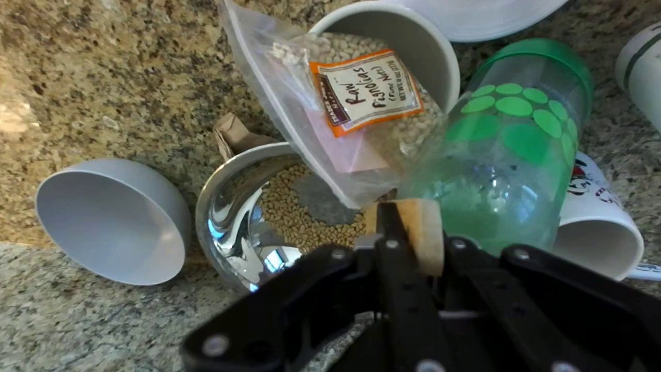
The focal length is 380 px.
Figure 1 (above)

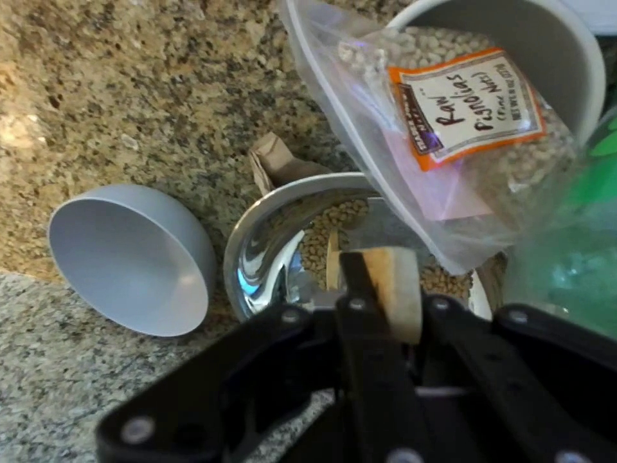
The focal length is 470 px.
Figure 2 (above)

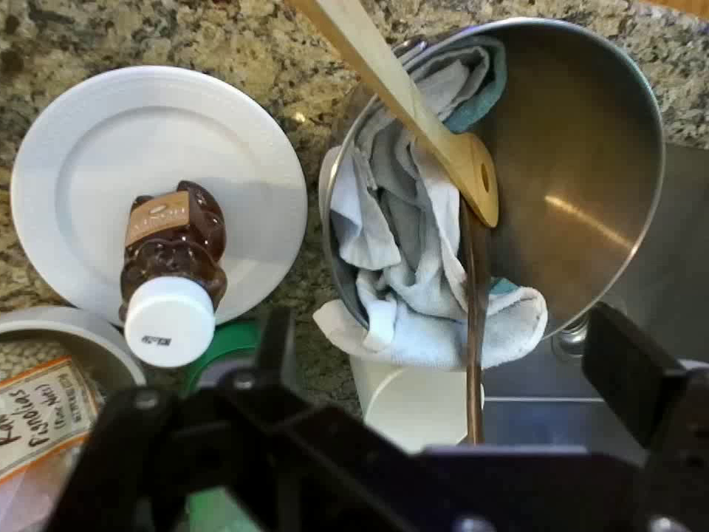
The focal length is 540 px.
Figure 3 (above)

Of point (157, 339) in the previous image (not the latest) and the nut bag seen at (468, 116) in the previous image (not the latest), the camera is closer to the nut bag seen at (468, 116) in the previous image (not the latest).
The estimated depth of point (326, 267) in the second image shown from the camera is 0.44 metres.
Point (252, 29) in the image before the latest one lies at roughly 0.34 metres from the camera.
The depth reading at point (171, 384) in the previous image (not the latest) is 0.09 metres.
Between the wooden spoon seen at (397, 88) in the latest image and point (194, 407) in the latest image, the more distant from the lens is the wooden spoon seen at (397, 88) in the latest image.
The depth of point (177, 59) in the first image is 0.36 metres.
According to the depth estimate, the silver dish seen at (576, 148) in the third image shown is 0.36 metres from the camera.
